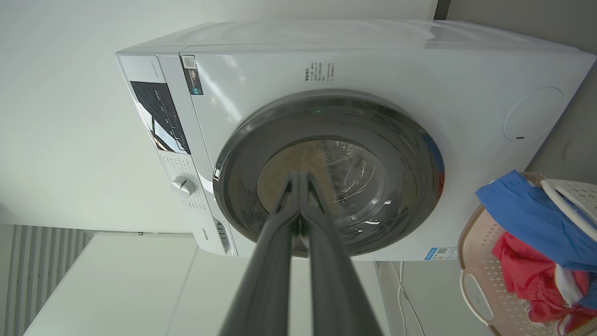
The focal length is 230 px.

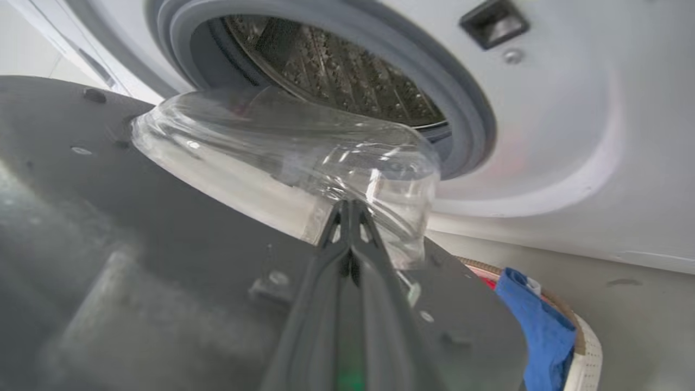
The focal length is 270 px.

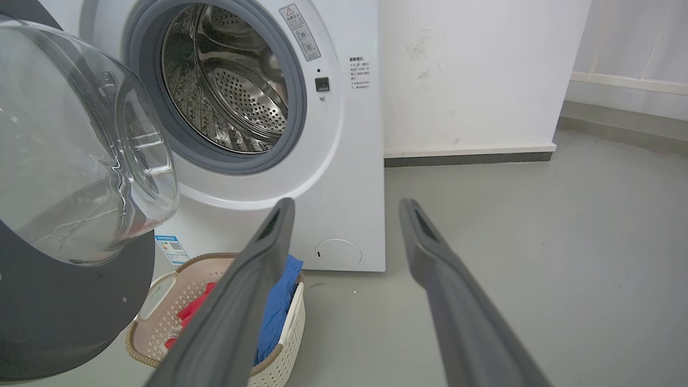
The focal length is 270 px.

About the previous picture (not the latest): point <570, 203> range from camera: 234 mm
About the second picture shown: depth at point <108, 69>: 317 mm
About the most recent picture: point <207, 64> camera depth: 782 mm
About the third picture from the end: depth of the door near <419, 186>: 464 mm
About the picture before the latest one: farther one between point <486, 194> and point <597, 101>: point <486, 194>
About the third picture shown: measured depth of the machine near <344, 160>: 492 mm
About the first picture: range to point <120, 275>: 1344 mm
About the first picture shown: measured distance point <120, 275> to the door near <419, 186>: 1688 mm
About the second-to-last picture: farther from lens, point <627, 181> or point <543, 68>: point <627, 181>
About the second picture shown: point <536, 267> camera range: 481 mm
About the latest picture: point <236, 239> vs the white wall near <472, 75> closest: point <236, 239>
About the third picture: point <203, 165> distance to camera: 560 mm
